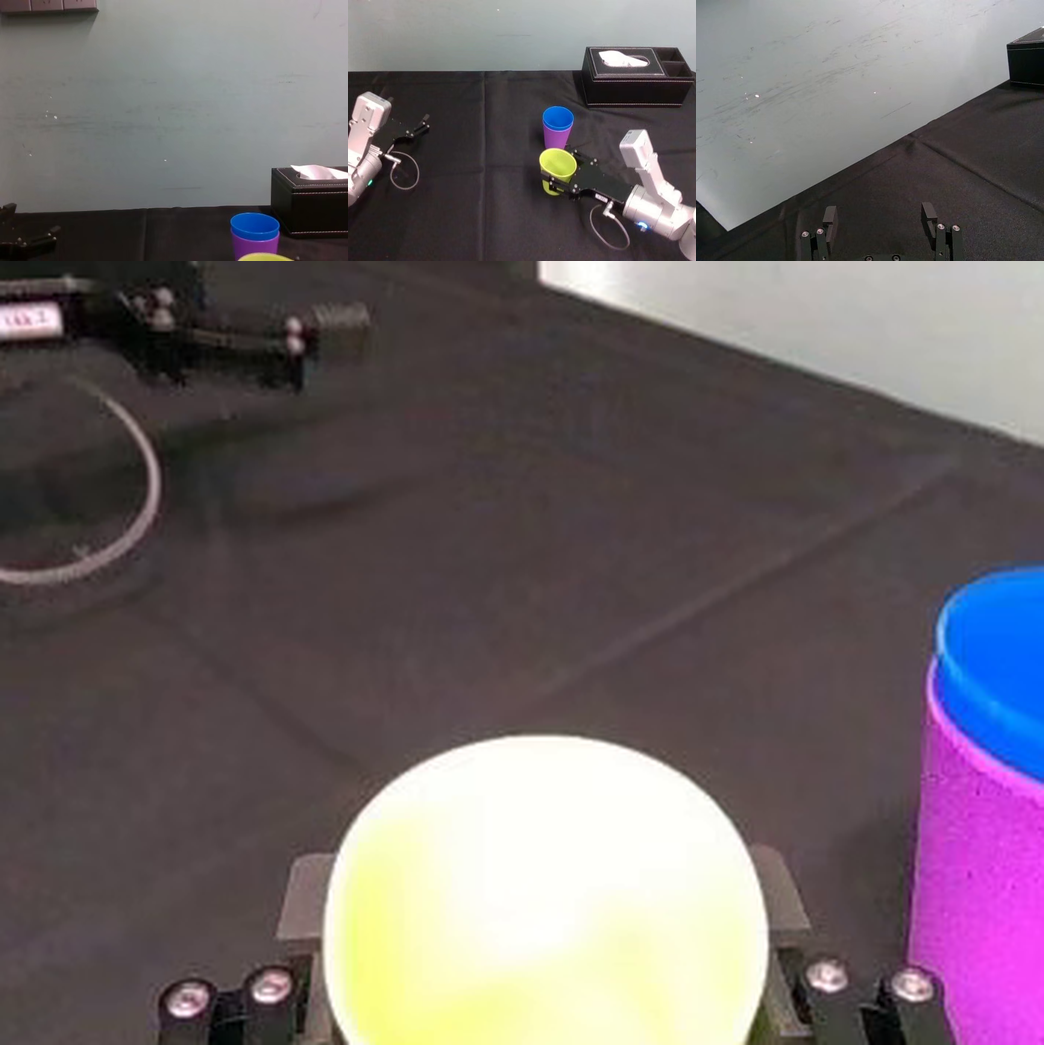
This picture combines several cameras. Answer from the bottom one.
Checking: how far is the cup at pixel (540, 964) from my camera right now?
~193 mm
how far away is point (271, 473) from the camera in this shot
~497 mm
Do you think point (717, 350) or point (866, 597) is closer to the camera?
Point (866, 597)
Next, the distance between the cup at pixel (540, 964) and point (866, 597).
~255 mm
How much larger is the depth of point (591, 377) than that of point (720, 600)?
~178 mm
Please report the distance between the lens and point (343, 506).
~469 mm
